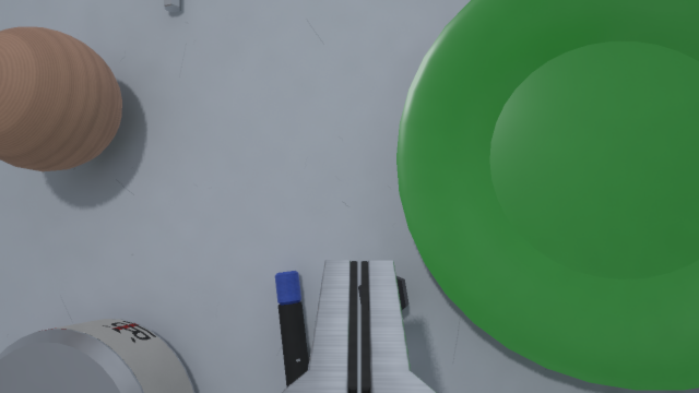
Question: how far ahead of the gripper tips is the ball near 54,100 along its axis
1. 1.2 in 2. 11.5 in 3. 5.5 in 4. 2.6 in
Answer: 4. 2.6 in

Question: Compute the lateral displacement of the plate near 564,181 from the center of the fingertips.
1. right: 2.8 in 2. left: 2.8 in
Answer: 1. right: 2.8 in

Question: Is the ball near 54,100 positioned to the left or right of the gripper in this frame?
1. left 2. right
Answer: 1. left

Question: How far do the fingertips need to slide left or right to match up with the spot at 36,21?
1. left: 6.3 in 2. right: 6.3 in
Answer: 1. left: 6.3 in

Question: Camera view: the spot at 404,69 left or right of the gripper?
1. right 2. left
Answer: 1. right

